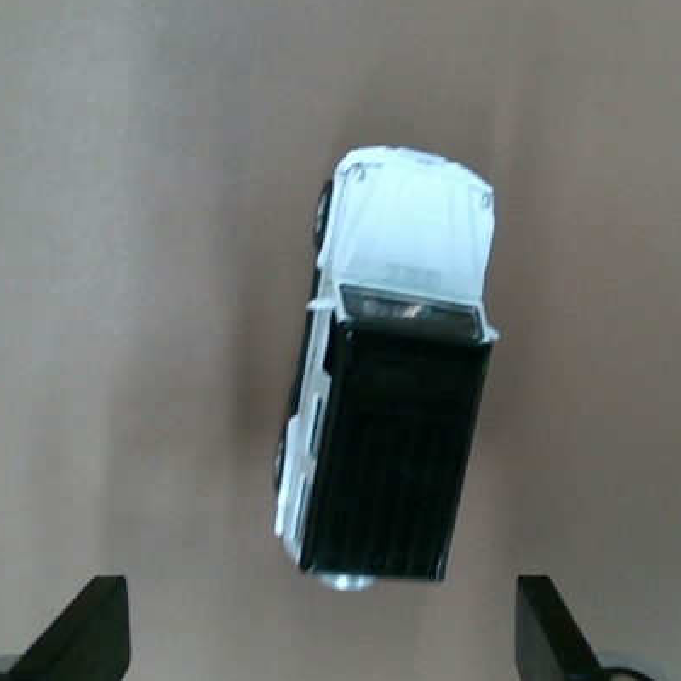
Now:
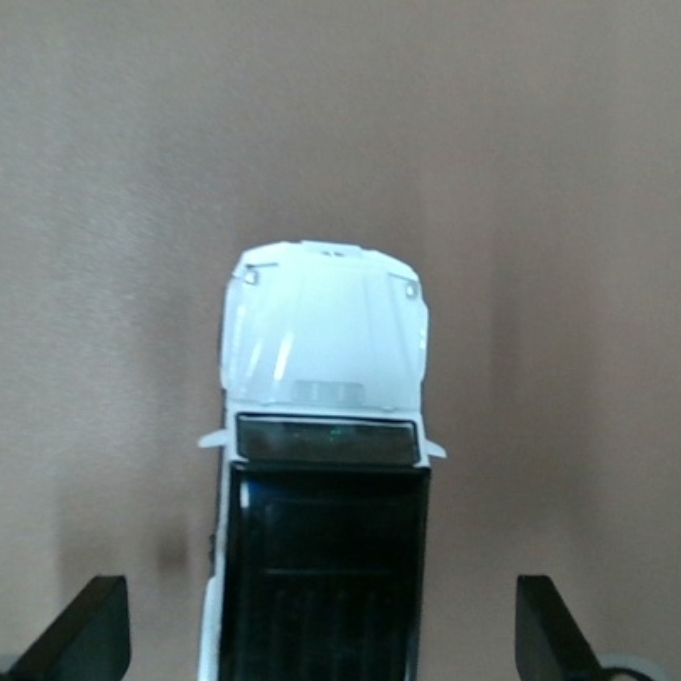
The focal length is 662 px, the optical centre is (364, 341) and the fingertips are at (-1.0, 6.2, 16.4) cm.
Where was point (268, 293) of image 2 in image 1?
[372, 189]
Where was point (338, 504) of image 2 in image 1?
[418, 363]
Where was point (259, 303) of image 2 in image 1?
[364, 197]
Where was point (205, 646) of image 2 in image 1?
[287, 468]
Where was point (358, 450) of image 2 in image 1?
[434, 324]
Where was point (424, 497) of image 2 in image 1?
[484, 367]
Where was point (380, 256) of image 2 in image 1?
[461, 168]
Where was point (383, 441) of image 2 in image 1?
[452, 320]
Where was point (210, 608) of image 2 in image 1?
[292, 441]
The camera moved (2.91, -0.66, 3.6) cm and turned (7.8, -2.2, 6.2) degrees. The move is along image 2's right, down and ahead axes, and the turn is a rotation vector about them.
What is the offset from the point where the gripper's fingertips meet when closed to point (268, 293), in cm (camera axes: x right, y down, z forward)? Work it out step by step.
Match in image 1: (372, 189)
Lens distortion: small
With the camera's turn undone = (372, 189) rotated by (-7.8, 2.2, -6.2) degrees = (386, 280)
Disparity in x = 386 − 268 = 118 px
Pixels from centre = 386 − 364 = 22 px
Depth = (focal length × move right − pixels from centre × move ahead) ÷ disparity = (662 × 2.91 − 22 × 3.6) ÷ 118 = (1926.42 − 79.2) ÷ 118 = 1847.22 ÷ 118 = 15.7 cm
Right of the camera = (x − centre x) × depth ÷ focal length = (268 − 364) × 15.7 ÷ 662 = -2.3 cm
Down from the camera = (y − centre y) × depth ÷ focal length = (293 − 341) × 15.7 ÷ 662 = -1.1 cm
Offset = (right, down, depth) − fingertips = (-2.3, -1.1, 15.7) − (-1.0, 6.2, 16.4) = (-1.3, -7.3, -0.7) cm
Would closing now pinch that exact spot? no
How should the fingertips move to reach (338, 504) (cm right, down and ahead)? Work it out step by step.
Match in image 1: (418, 363)
Lens distortion: small
With the camera's turn undone = (418, 363) rotated by (-7.8, 2.2, -6.2) degrees = (452, 447)
Disparity in x = 452 − 338 = 114 px
Pixels from centre = 452 − 364 = 88 px
Depth = (focal length × move right − pixels from centre × move ahead) ÷ disparity = (662 × 2.91 − 88 × 3.6) ÷ 114 = (1926.42 − 316.8) ÷ 114 = 1609.62 ÷ 114 = 14.1 cm
Right of the camera = (x − centre x) × depth ÷ focal length = (338 − 364) × 14.1 ÷ 662 = -0.6 cm
Down from the camera = (y − centre y) × depth ÷ focal length = (504 − 341) × 14.1 ÷ 662 = 3.5 cm
Offset = (right, down, depth) − fingertips = (-0.6, 3.5, 14.1) − (-1.0, 6.2, 16.4) = (0.4, -2.7, -2.3) cm
Would closing now pinch that exact spot? no
